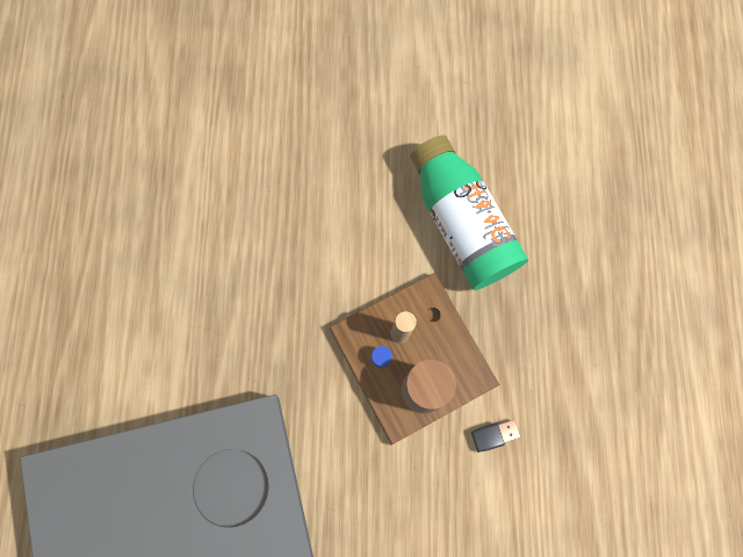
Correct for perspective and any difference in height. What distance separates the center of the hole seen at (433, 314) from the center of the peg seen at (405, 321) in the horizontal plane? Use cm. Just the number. 2.7
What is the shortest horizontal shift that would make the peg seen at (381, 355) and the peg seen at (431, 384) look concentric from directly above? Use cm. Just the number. 3.6
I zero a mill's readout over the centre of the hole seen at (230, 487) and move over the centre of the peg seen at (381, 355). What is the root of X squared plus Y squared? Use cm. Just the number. 12.5
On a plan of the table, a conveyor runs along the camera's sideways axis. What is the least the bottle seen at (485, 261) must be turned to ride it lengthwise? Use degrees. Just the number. 63
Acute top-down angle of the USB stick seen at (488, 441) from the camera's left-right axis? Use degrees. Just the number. 17
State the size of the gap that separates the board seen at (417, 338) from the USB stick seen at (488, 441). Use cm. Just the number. 1.8
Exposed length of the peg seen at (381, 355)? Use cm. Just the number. 1.3
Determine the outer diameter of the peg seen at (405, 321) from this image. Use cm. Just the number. 1.3
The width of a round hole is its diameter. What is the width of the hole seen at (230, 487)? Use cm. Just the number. 4.6
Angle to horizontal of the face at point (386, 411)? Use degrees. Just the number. 0
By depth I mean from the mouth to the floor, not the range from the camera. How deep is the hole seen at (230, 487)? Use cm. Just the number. 0.4
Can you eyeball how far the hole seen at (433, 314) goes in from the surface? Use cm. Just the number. 0.7
